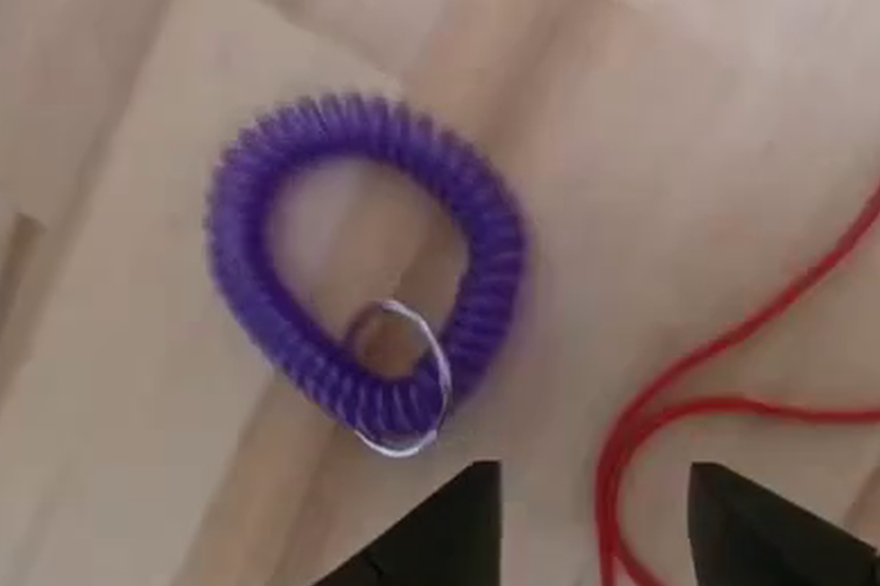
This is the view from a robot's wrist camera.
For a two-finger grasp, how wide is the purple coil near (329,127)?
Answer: ~2.1 in
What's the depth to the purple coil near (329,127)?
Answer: ~4.5 in
